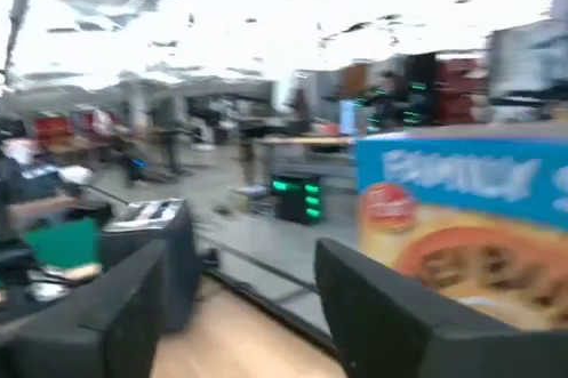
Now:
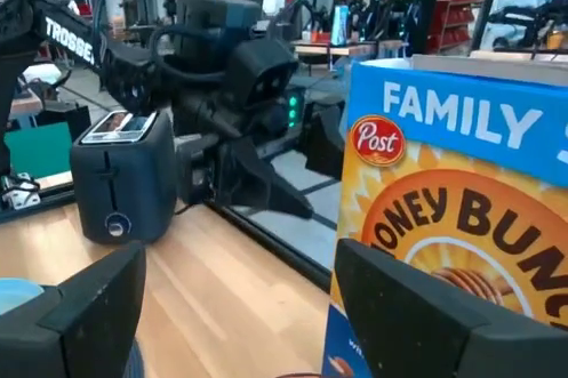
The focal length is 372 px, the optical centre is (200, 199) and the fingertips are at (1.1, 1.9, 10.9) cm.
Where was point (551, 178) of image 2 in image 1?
[557, 225]
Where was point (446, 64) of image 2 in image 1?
[442, 133]
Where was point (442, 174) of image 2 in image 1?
[455, 232]
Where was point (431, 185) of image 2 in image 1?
[447, 245]
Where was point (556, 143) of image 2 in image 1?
[552, 191]
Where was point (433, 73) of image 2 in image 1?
[431, 141]
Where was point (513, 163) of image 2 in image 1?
[519, 215]
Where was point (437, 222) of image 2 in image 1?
[458, 282]
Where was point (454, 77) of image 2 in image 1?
[447, 142]
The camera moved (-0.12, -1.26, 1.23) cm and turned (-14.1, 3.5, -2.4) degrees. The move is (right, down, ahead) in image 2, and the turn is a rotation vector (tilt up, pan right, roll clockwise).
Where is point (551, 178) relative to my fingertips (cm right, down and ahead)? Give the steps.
Same point in image 1: (557, 225)
Lens distortion: small
Corrected for the turn = (557, 225) rotated by (14.1, -3.5, 2.4) degrees = (519, 148)
Parallax in x = 519 - 551 = -32 px
Pixels from centre = 519 - 200 = 319 px
Depth = (focal length * move right - pixels from centre * move ahead) / parallax = (372 * (-0.12) - 319 * 1.23) / (-32) = (-44.64 - 392.37) / (-32) = -437.01 / (-32) = 13.7 cm
Right of the camera ≈ 13.1 cm
Down from the camera ≈ -0.8 cm
From the fingertips = (right, down, depth) - fingertips = (13.1, -0.8, 13.7) - (1.1, 1.9, 10.9) = (12.0, -2.7, 2.8) cm
Is that point where the fingertips would close? no
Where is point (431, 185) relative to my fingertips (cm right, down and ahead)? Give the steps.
Same point in image 1: (447, 245)
Lens distortion: small
Corrected for the turn = (447, 245) rotated by (14.1, -3.5, 2.4) degrees = (415, 162)
Parallax in y = 162 - 185 = -23 px
Pixels from centre = 162 - 199 = -37 px
Depth = (focal length * move down - pixels from centre * move ahead) / parallax = (372 * (-1.26) - (-37) * 1.23) / (-23) = (-468.72 - (-45.51)) / (-23) = -423.21 / (-23) = 18.4 cm
Right of the camera = (x - centre x) * depth / focal length = (431 - 200) * 18.4 / 372 = 11.4 cm
Down from the camera = (y - centre y) * depth / focal length = (185 - 199) * 18.4 / 372 = -0.7 cm
From the fingertips = (right, down, depth) - fingertips = (11.4, -0.7, 18.4) - (1.1, 1.9, 10.9) = (10.3, -2.6, 7.5) cm
Is that point where the fingertips would close? no
